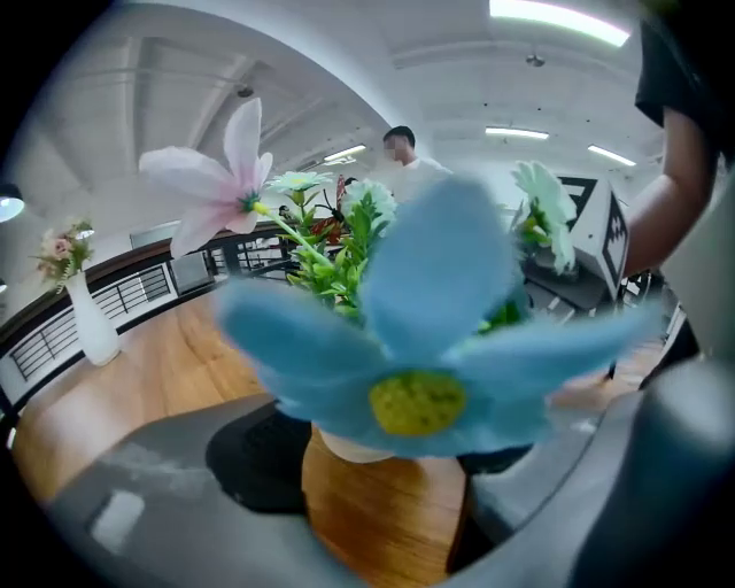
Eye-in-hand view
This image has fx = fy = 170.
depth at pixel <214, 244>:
535 millimeters
